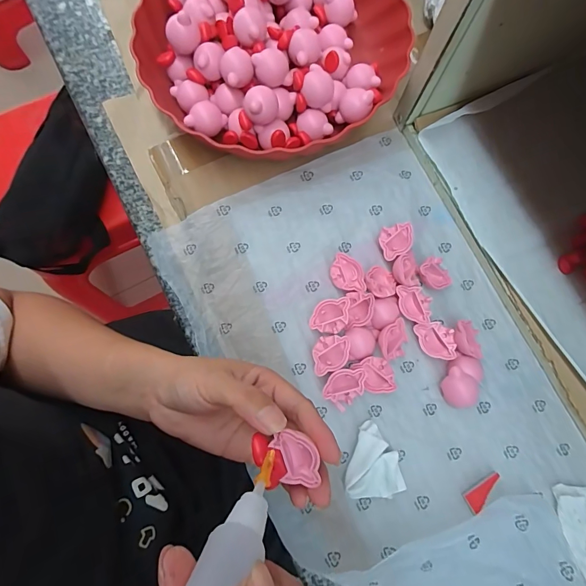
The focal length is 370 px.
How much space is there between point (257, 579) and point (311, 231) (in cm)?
25.7

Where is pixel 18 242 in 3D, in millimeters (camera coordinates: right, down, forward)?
(-387, -71, 530)

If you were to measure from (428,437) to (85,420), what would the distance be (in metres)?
0.277

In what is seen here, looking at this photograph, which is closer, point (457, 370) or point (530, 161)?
point (457, 370)

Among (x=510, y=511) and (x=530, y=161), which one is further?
(x=530, y=161)

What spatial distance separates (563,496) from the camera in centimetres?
29.3

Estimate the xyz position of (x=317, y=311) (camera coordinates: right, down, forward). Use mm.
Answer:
(21, 15, 315)

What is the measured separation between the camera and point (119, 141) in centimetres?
36.2

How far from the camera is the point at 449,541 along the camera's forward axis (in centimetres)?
26.3

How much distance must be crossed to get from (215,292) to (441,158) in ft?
0.776

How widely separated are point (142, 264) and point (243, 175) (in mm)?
851

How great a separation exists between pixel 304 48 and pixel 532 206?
0.245 m

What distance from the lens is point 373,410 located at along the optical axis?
30.8cm

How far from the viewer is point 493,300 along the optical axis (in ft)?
1.097

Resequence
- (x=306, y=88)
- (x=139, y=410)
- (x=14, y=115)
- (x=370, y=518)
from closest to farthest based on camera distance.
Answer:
(x=139, y=410) → (x=370, y=518) → (x=306, y=88) → (x=14, y=115)

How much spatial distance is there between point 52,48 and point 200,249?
0.889 feet

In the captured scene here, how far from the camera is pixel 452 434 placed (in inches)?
12.11

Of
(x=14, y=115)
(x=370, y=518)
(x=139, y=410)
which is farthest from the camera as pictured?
(x=14, y=115)

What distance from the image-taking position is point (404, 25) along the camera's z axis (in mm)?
342

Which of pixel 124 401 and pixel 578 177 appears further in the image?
pixel 578 177

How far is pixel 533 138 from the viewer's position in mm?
345

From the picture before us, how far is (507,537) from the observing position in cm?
26.7

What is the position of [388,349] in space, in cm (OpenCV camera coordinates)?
(7.9, 4.6, 30.8)
